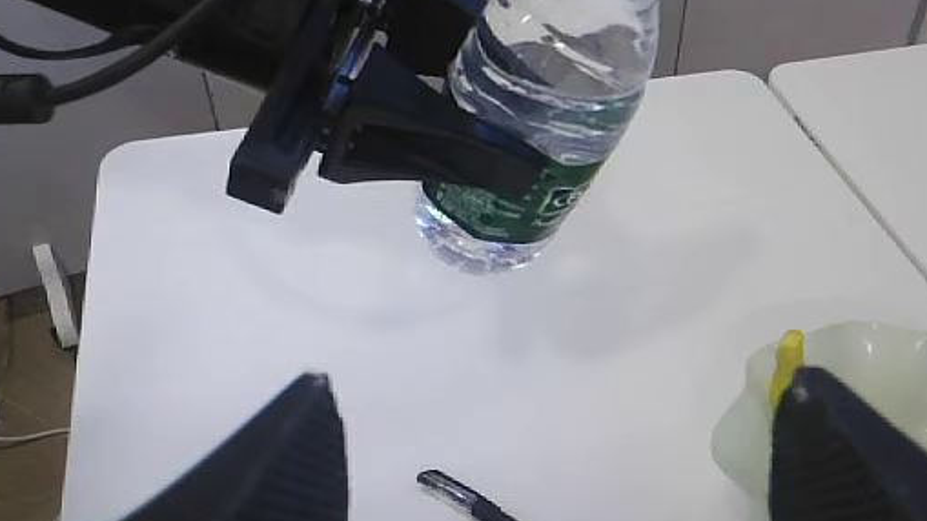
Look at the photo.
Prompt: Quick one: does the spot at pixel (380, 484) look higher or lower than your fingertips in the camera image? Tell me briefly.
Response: In the camera image, the spot at pixel (380, 484) appears lower than the fingertips.

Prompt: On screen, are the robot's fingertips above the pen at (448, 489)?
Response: Yes.

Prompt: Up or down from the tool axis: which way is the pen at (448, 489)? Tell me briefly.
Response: Move the gripper down.

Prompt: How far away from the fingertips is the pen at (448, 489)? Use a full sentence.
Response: Measured from the fingertips, the pen at (448, 489) is 0.440 meters away.

